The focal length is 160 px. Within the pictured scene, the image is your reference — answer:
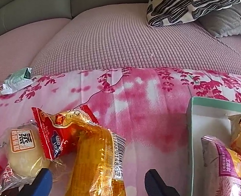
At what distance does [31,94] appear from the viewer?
25.3cm

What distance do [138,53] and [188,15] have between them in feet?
0.634

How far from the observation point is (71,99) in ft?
0.764

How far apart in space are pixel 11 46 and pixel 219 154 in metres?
0.708

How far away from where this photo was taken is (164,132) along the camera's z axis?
0.182 m

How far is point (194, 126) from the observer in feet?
0.596

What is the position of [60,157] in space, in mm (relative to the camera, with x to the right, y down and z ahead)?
(-59, 58, 140)

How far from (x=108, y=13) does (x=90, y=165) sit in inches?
22.00

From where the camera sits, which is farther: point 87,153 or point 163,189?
point 87,153

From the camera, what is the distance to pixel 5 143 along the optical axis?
13.5cm

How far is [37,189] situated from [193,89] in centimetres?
23.4

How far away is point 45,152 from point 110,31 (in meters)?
0.344

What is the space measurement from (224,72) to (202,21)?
0.654 ft

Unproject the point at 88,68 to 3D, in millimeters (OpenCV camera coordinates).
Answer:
(-62, -59, 305)

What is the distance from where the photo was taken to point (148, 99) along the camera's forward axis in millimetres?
219

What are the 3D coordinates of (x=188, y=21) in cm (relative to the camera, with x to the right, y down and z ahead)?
(18.3, -21.0, 35.8)

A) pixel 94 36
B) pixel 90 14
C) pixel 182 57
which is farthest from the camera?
pixel 90 14

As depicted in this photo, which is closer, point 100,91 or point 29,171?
point 29,171

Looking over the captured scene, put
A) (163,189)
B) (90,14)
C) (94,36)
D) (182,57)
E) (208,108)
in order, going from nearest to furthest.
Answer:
1. (163,189)
2. (208,108)
3. (182,57)
4. (94,36)
5. (90,14)

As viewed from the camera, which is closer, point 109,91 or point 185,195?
point 185,195

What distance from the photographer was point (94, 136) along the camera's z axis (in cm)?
13.4

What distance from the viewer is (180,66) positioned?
0.286 m

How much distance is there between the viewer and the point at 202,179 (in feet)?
0.398
